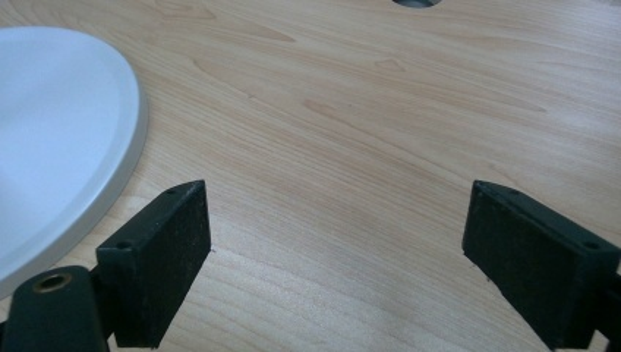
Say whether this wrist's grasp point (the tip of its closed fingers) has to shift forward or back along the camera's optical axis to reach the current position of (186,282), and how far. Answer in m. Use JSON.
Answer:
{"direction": "back", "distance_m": 0.028}

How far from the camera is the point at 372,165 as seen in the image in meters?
0.182

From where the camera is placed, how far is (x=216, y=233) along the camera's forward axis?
0.162m

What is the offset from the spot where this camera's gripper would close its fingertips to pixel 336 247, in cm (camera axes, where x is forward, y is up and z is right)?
(4.5, -2.9, 0.4)

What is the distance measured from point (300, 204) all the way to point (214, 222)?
0.151 ft

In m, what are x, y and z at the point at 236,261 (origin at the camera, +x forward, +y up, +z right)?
(0.155, -0.042, -0.036)

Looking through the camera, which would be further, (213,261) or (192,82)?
(192,82)

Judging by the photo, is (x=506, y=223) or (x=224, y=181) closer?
(x=506, y=223)

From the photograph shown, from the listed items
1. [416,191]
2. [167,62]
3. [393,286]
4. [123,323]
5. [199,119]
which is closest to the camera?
[123,323]

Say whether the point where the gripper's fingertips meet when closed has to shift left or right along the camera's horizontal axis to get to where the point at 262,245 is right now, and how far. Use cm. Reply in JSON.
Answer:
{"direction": "left", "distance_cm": 3.2}

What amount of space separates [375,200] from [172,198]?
11.3 cm

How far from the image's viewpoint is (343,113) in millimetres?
202

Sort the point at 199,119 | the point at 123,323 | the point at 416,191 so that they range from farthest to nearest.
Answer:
the point at 199,119
the point at 416,191
the point at 123,323

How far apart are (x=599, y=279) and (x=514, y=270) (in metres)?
0.018

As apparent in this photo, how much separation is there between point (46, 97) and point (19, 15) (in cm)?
13.1

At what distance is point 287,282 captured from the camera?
15.0cm

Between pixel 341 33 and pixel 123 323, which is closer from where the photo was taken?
pixel 123 323

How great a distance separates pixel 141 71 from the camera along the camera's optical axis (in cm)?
22.6

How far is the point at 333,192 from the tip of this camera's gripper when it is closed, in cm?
6.1

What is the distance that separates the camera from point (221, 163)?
0.603 ft

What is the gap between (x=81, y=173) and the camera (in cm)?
17.1

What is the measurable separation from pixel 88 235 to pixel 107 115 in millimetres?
74

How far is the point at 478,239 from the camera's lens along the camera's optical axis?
3.65 inches

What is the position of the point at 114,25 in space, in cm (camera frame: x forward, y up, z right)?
(25.5, 12.1, -15.7)

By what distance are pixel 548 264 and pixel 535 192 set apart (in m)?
0.125

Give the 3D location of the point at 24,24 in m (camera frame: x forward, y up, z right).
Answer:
(0.258, 0.123, -0.232)

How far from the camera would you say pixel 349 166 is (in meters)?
0.182
